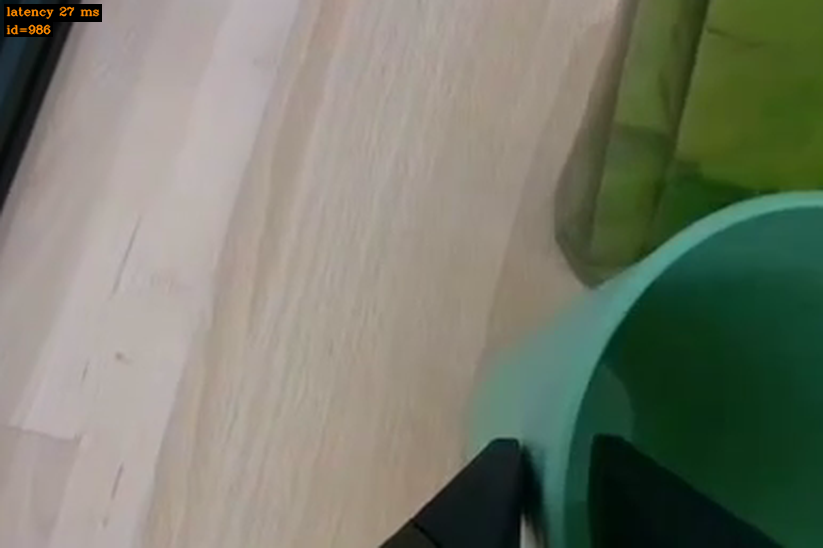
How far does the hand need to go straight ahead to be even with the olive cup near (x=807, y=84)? The olive cup near (x=807, y=84): 0.017 meters.
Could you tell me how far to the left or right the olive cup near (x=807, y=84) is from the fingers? Best guess: 0.039 meters right.
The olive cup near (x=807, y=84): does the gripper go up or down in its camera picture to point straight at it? Needs to go up.
